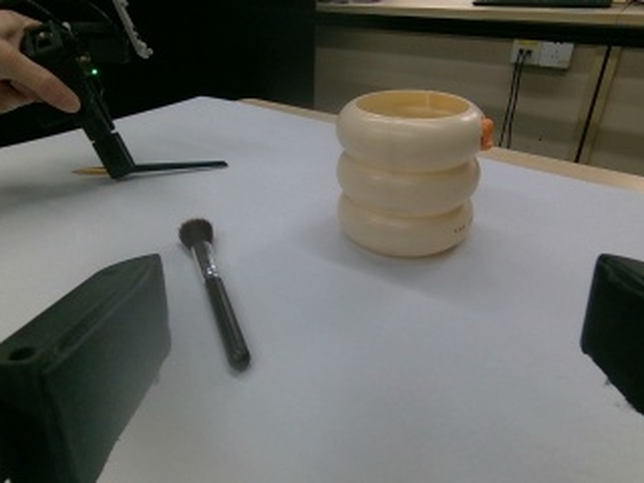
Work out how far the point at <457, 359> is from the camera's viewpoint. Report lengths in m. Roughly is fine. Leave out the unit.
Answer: 0.23
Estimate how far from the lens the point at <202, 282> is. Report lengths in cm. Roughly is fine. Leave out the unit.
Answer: 29
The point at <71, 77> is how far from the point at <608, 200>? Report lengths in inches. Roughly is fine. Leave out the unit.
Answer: 19
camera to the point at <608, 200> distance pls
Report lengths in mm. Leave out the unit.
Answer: 380
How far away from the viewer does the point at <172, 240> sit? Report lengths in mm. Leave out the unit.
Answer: 339
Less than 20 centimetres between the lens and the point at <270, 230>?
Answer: No
